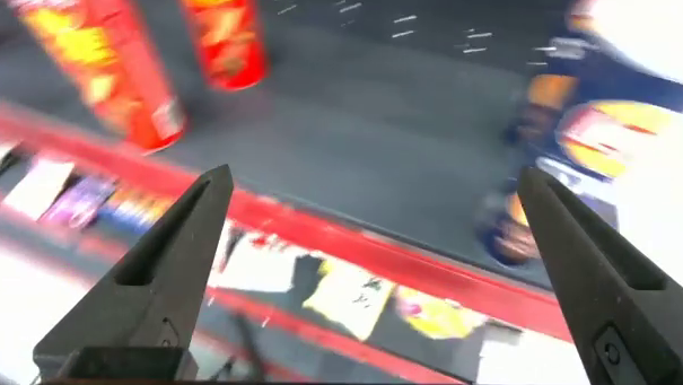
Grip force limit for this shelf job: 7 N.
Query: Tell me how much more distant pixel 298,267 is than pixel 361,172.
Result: 38.8 centimeters
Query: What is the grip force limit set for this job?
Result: 7 N
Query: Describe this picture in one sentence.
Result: A gripper with two dark fingers hovers over a dark store-style shelf with a red front edge, with blurry red and navy packages on it and small colourful packets on a level below.
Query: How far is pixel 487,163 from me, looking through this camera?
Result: 38.4 centimeters
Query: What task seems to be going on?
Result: Picking or stocking shelf items
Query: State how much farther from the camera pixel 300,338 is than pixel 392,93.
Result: 27.8 centimeters
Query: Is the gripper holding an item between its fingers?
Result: No, there is nothing held between its fingers.
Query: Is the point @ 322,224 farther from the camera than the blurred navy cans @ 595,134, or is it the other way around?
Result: the point @ 322,224
